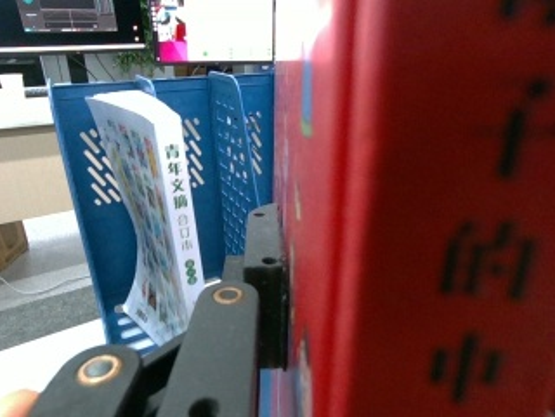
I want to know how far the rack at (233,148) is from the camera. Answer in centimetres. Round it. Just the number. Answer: 42
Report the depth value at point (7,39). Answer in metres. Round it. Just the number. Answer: 1.48
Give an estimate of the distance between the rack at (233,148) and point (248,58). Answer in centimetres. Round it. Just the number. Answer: 176
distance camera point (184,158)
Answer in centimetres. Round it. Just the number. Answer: 24
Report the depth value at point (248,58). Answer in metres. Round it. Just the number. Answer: 2.01
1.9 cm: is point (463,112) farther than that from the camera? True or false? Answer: true
